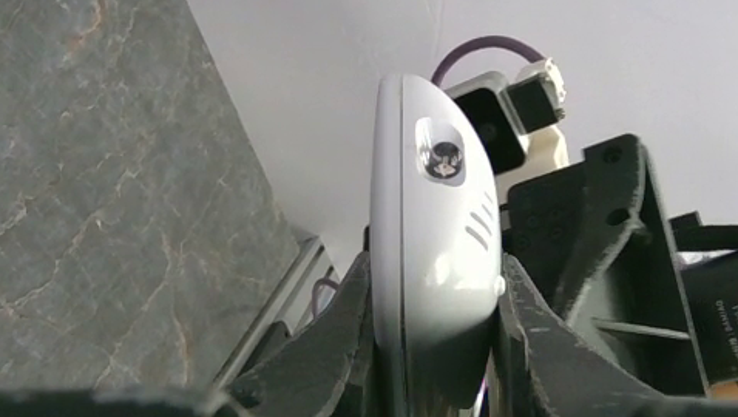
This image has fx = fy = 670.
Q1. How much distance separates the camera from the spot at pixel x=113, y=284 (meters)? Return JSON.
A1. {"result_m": 0.473}

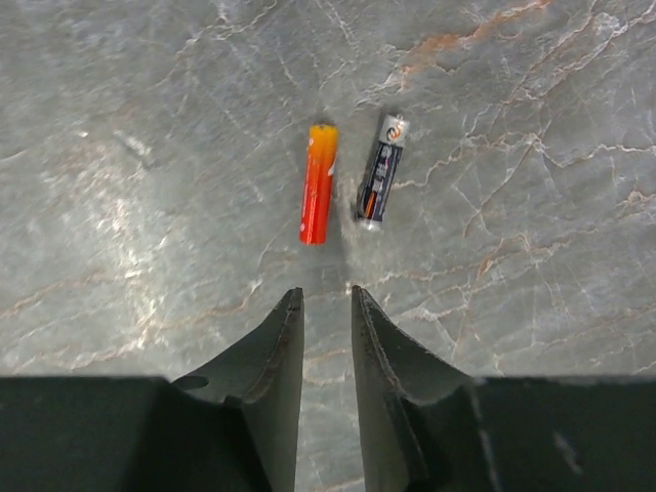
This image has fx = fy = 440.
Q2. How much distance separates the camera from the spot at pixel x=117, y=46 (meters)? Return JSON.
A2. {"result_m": 0.146}

